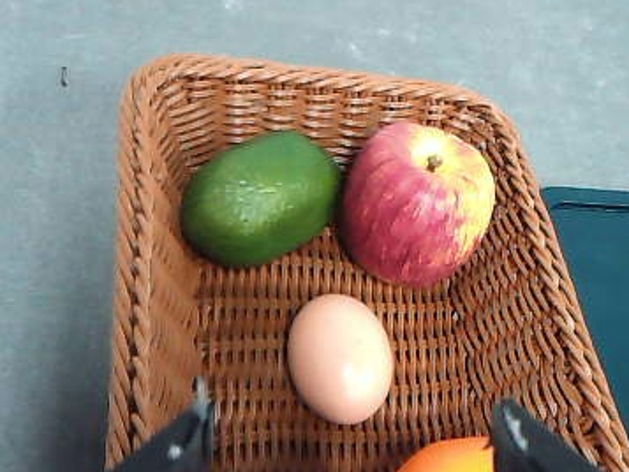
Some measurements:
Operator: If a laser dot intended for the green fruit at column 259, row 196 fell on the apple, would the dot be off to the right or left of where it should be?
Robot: right
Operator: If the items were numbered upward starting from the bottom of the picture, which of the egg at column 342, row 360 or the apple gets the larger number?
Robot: the apple
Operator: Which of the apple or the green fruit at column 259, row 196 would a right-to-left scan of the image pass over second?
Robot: the green fruit
